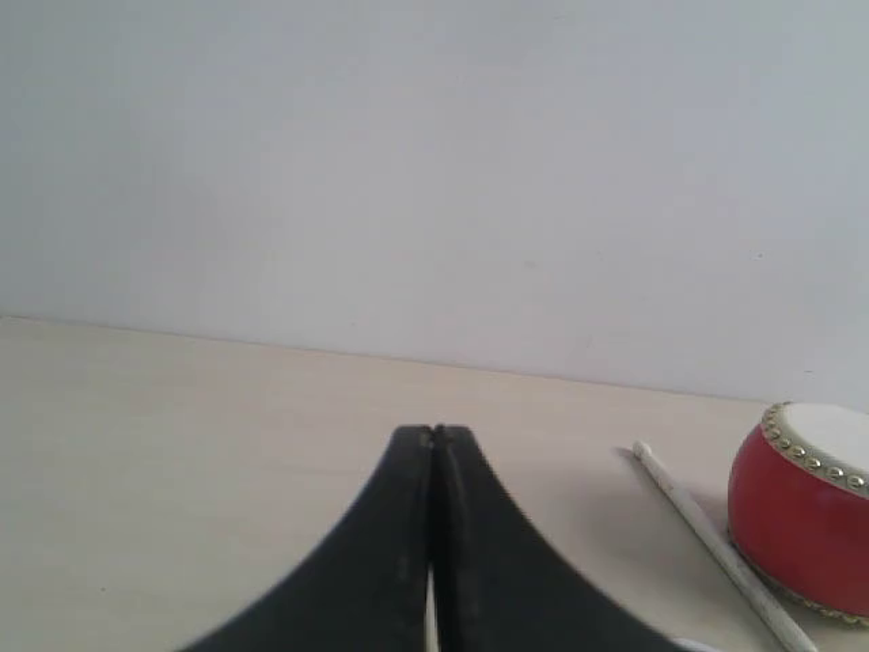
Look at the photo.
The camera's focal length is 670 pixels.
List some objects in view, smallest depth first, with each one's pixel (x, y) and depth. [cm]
red drum: [799, 495]; 39.9 cm
white round object: [841, 433]; 42.8 cm
white stick: [763, 602]; 42.8 cm

